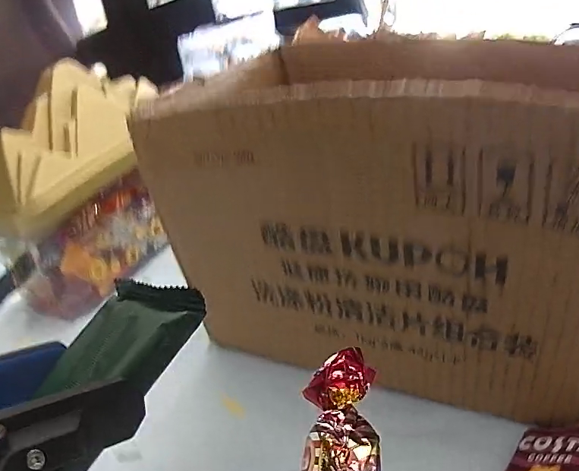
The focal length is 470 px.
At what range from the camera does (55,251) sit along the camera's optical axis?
0.332m

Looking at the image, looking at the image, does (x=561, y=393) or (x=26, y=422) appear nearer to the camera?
(x=26, y=422)

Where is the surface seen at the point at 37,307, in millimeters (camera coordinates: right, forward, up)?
(-226, 373, -50)

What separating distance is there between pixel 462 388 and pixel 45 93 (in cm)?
38.0

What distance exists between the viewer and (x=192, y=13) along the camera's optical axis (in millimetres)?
1544

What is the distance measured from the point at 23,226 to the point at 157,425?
7.17 inches

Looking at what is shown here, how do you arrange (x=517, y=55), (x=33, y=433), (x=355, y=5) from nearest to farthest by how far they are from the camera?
1. (x=33, y=433)
2. (x=517, y=55)
3. (x=355, y=5)

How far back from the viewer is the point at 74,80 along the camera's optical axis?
35.8 cm

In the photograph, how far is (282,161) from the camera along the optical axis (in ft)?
0.568

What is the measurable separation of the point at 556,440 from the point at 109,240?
1.109ft

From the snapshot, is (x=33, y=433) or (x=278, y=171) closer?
(x=33, y=433)

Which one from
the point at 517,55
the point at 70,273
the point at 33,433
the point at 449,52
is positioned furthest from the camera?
the point at 70,273

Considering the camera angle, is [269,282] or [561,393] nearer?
[561,393]

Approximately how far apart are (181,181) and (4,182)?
0.211m

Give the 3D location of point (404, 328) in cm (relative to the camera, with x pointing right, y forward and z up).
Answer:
(4.8, 18.9, -3.8)

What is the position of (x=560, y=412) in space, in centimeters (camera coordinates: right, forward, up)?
(11.6, 16.5, -7.0)

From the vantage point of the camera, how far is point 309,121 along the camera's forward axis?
0.518 feet

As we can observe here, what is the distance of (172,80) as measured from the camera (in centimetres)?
173.0

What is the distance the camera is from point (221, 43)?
0.551m

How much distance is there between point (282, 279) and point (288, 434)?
74 mm

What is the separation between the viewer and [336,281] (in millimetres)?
194

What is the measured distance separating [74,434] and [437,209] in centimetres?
12.7

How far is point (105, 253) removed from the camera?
359 mm
